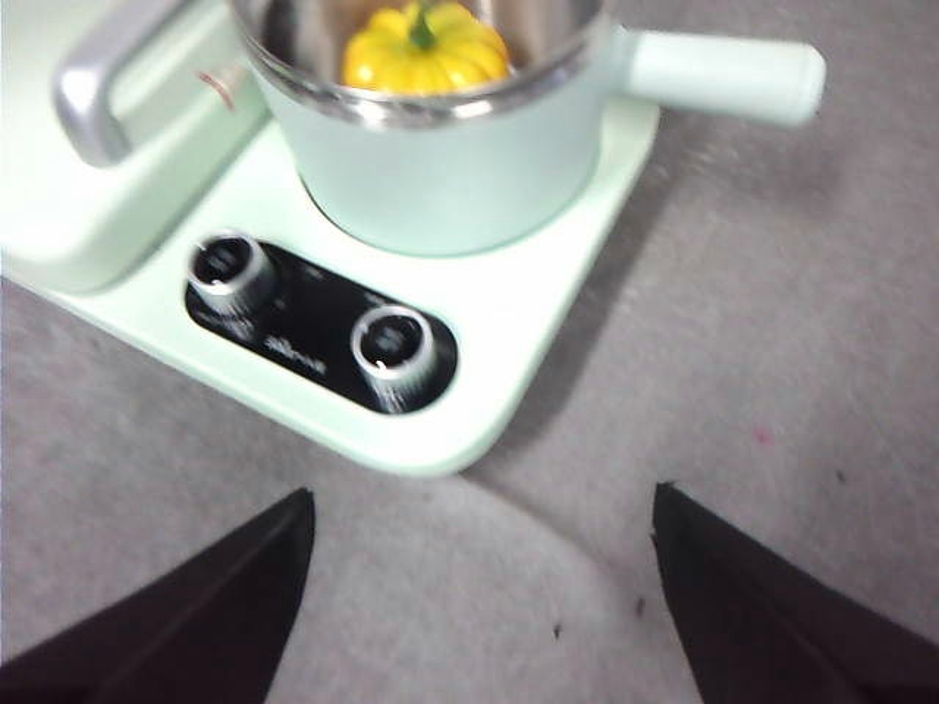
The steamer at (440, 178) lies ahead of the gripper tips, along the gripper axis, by 0.161 metres.
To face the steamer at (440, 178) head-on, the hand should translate 0.016 metres left and 0.041 metres up.
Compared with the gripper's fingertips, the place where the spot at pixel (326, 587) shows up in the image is lower.
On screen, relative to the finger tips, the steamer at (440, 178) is higher.
